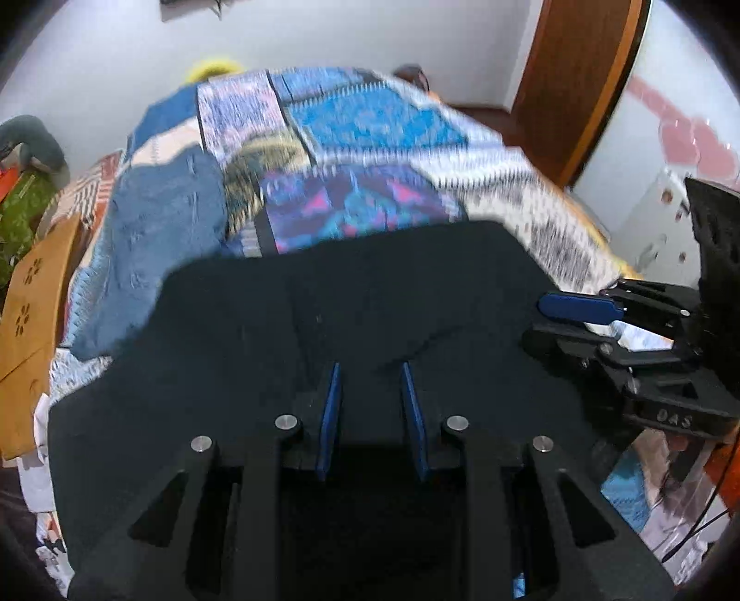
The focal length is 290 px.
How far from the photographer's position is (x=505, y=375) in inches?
5.42

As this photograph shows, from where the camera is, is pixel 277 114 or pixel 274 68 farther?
pixel 274 68

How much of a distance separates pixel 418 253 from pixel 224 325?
124 mm

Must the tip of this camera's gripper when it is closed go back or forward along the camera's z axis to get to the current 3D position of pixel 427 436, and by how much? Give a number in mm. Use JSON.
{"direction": "back", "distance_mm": 56}

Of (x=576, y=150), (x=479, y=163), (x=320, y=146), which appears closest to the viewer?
(x=320, y=146)

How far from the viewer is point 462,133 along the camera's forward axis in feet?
1.31

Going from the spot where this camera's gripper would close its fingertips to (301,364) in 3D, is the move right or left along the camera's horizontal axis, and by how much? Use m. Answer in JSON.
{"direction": "left", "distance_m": 0.033}

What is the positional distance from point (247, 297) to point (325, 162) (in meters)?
0.21

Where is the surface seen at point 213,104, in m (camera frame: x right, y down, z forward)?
(-0.313, -0.385, 0.400)

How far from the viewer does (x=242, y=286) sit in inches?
6.15

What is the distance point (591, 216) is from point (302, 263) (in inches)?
58.32

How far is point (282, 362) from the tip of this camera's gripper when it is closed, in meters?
0.04

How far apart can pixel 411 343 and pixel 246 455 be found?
97 millimetres

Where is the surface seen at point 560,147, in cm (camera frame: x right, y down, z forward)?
(132.2, -105.7, 145.8)

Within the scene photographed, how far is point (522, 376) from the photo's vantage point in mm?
139

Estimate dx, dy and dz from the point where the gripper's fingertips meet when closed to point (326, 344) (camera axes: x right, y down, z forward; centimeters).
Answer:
(-2.2, -1.2, 0.6)

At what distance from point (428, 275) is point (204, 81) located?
0.69 metres

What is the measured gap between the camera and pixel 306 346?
13.6cm

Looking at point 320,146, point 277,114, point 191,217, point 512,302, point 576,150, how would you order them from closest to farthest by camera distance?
point 512,302, point 191,217, point 320,146, point 277,114, point 576,150

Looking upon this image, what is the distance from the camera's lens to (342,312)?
0.15m

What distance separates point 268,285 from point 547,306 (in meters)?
0.17

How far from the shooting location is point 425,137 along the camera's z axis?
386mm

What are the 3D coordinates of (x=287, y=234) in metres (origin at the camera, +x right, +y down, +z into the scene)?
(-0.064, -0.049, 0.209)

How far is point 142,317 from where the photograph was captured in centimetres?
21.8

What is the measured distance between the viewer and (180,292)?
15.7 centimetres

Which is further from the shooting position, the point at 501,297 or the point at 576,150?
the point at 576,150

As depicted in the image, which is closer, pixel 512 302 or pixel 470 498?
pixel 470 498
